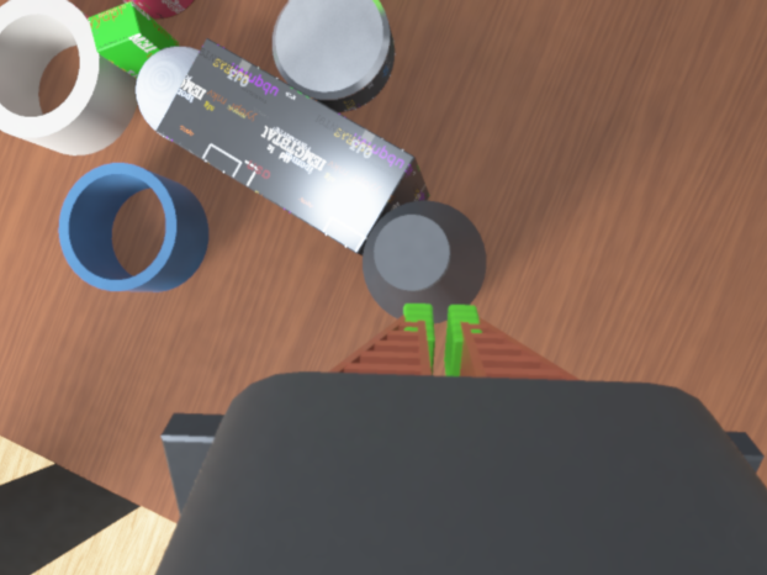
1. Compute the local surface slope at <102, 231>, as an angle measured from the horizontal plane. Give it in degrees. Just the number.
90
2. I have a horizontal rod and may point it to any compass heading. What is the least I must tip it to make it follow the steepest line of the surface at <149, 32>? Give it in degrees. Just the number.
90
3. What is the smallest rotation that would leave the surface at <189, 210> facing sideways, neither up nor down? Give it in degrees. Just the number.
0
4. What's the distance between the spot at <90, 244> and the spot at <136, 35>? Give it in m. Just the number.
0.155
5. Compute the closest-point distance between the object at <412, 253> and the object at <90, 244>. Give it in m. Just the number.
0.151
